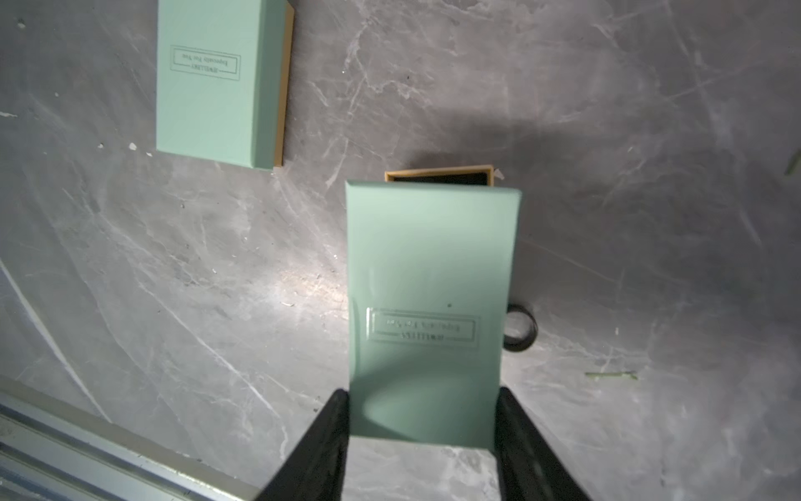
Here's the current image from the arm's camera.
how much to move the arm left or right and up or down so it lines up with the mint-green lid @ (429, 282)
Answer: About 0 centimeters to the right and 4 centimeters up.
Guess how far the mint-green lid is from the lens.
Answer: Somewhere near 8 centimeters.
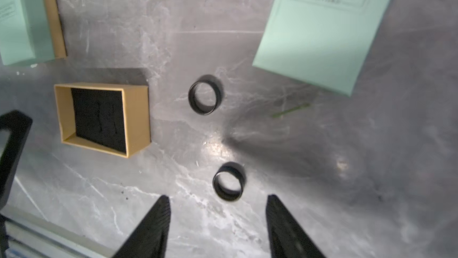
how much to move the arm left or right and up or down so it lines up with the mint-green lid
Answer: About 6 centimeters to the right and 8 centimeters up.
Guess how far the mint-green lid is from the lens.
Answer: Somewhere near 9 centimeters.
